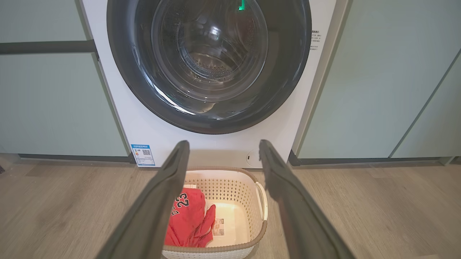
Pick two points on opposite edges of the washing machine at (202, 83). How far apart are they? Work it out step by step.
Physical size ≈ 59.9 cm
Edge pixels: (106, 83), (311, 83)
Size in the image = 311 - 106 = 205 px
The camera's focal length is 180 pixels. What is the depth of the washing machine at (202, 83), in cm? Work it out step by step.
Distance = focal length × physical size / size in the image = 180 × 59.9 / 205 = 52.6 cm
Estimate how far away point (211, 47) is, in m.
0.472
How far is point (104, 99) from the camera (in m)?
0.536
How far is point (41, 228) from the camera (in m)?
0.518
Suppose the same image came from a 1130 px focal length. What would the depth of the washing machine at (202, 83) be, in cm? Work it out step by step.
Distance = focal length × physical size / size in the image = 1130 × 59.9 / 205 = 330.2 cm
